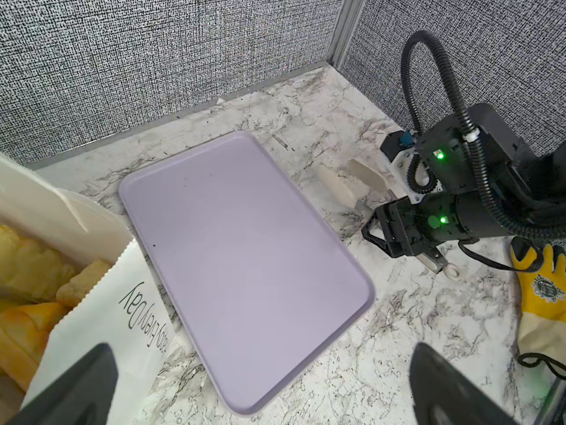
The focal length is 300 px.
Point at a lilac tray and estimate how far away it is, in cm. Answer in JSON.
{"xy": [268, 287], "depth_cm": 44.2}
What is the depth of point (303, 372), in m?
0.39
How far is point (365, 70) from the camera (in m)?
0.80
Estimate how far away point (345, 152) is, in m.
0.63
